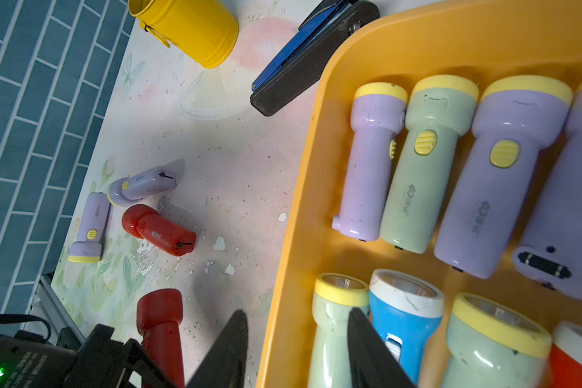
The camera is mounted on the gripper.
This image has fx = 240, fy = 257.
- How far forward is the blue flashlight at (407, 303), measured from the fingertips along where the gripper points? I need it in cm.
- around 4.6 centimeters
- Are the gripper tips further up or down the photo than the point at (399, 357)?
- up
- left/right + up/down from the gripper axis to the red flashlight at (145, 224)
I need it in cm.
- 21.0 centimeters left / 11.9 centimeters down
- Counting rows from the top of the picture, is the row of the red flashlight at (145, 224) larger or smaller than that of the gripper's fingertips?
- smaller
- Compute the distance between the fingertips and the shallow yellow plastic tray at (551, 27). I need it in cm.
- around 21.6 centimeters
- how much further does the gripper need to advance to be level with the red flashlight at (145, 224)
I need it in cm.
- around 21.9 centimeters
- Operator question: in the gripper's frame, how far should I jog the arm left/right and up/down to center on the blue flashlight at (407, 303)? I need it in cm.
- 7.5 centimeters right / 4.9 centimeters down
